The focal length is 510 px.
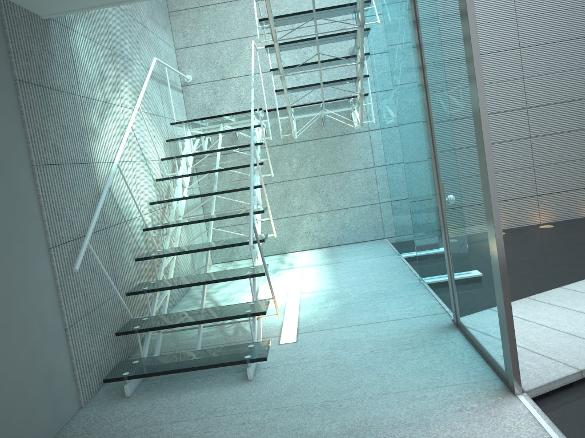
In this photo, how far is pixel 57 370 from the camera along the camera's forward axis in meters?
2.36

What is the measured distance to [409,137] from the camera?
3.35 meters

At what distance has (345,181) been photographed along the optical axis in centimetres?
561

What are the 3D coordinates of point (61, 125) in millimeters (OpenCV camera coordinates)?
(-1242, -408, 2722)

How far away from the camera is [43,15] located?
105 inches

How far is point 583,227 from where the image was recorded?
4916mm

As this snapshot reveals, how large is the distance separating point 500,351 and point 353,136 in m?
3.71

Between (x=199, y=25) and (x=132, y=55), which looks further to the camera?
(x=199, y=25)

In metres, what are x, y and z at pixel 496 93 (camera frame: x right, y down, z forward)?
(2.14, -1.13, 5.30)

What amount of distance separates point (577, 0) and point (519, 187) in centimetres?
199

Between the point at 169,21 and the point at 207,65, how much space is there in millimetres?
612

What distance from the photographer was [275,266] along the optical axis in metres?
5.10

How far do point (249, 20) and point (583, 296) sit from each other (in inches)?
165

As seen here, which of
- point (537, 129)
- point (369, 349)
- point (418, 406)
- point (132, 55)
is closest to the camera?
point (418, 406)

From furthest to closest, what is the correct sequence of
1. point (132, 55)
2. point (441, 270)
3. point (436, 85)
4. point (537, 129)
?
point (537, 129) > point (132, 55) > point (441, 270) > point (436, 85)

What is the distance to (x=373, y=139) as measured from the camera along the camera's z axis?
526 centimetres

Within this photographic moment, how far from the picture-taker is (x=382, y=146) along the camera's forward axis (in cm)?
467

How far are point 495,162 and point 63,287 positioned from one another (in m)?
4.42

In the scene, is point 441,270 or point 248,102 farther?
point 248,102

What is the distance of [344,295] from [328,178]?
213 centimetres

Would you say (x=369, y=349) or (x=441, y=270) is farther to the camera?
(x=441, y=270)

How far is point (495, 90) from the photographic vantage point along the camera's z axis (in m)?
5.29

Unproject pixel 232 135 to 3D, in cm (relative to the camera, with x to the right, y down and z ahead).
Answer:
(-67, -73, 561)
